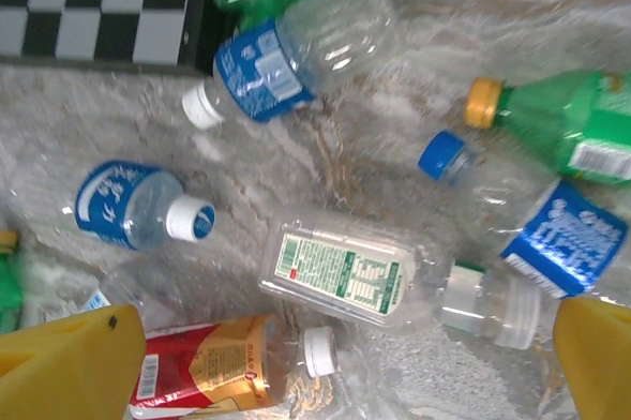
Using the green-and-white label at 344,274 as the anchor, say whether the orange cap at 484,95 is right or left of it in the image. Right
To bring the green-and-white label over to the orange cap at 484,95, does the robot need to move it down or up in the image? Up
fingertips short of the green-and-white label after moving the gripper 30 centimetres forward? Answer yes or no. No
